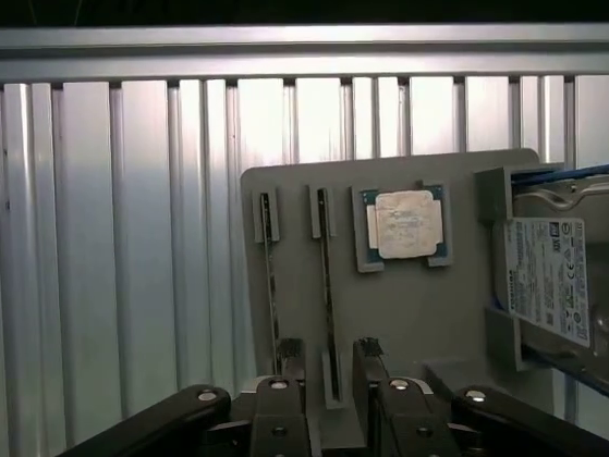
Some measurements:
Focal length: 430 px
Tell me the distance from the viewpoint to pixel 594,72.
About 30 centimeters.
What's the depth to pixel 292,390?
About 11 centimeters.
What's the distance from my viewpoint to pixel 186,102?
About 29 centimeters.
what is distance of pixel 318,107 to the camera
About 30 centimeters.
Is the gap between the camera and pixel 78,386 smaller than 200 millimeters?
No.
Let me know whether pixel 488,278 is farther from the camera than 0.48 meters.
No.
